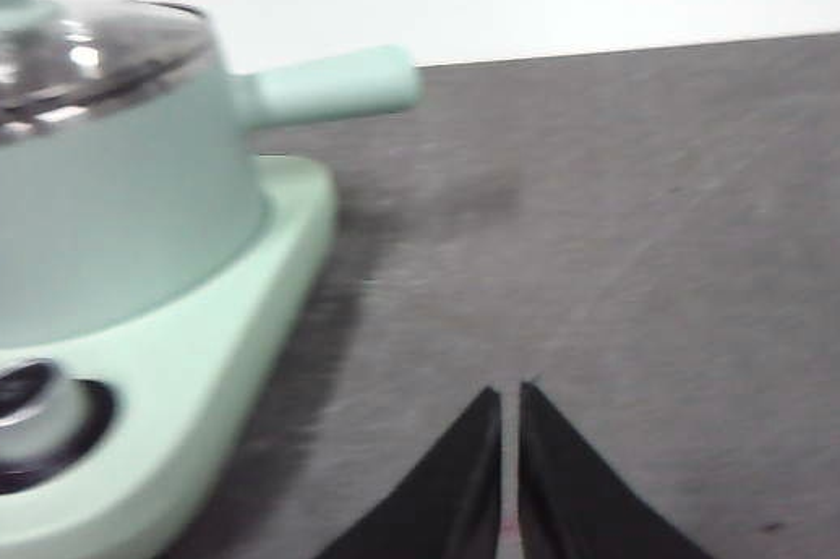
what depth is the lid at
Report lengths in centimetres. Approx. 26.3 cm
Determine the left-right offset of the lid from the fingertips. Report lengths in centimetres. 15.5 cm to the left
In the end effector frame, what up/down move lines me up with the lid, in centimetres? 3.0 cm up
